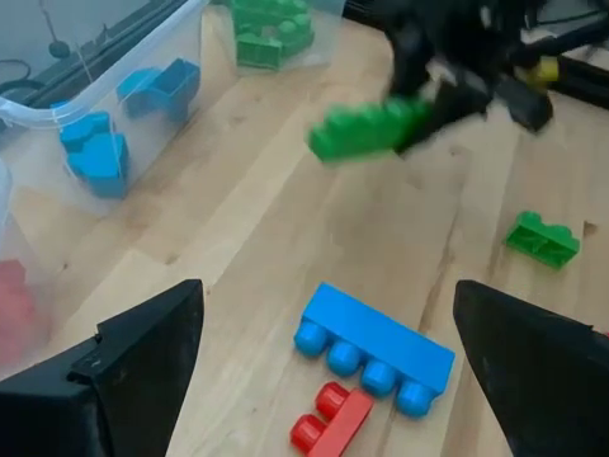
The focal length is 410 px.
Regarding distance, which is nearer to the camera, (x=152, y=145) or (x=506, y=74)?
(x=506, y=74)

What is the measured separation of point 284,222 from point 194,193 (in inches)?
4.19

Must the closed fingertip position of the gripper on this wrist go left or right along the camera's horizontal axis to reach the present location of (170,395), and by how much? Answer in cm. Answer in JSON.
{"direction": "left", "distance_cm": 3.3}

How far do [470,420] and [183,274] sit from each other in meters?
0.29

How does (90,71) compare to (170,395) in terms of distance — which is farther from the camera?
(90,71)

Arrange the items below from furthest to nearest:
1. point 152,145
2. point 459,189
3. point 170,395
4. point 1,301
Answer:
point 459,189 → point 152,145 → point 1,301 → point 170,395

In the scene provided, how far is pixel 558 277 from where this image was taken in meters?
0.45

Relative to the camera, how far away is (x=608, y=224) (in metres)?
0.51

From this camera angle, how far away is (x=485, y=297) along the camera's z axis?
9.3 cm

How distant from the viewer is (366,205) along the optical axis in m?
0.48

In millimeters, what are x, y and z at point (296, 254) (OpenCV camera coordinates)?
(-9, 27, 426)

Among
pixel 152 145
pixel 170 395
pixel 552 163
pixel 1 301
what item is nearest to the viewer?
pixel 170 395

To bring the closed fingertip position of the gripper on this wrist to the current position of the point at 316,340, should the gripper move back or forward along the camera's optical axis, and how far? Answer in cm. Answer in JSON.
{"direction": "forward", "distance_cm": 23.9}

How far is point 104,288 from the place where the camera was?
0.38 meters

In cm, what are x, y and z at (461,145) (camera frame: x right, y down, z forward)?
(20.8, -11.1, 55.8)

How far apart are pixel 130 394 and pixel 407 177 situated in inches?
18.79

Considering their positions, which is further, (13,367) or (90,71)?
(90,71)

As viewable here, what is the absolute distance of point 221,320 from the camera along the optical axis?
0.38m

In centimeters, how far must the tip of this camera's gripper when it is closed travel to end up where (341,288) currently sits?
30.4

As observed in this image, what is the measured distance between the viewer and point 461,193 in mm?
506

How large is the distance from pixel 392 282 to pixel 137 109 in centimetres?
30.6

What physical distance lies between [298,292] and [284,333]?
44 millimetres

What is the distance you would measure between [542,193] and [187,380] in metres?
0.54

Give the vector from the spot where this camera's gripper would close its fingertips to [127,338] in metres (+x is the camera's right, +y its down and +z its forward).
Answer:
(-0.037, -0.001, -0.037)

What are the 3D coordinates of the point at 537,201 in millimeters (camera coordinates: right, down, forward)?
(285, -33, 515)

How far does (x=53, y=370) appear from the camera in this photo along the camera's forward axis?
6.1cm

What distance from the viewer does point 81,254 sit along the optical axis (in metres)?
0.40
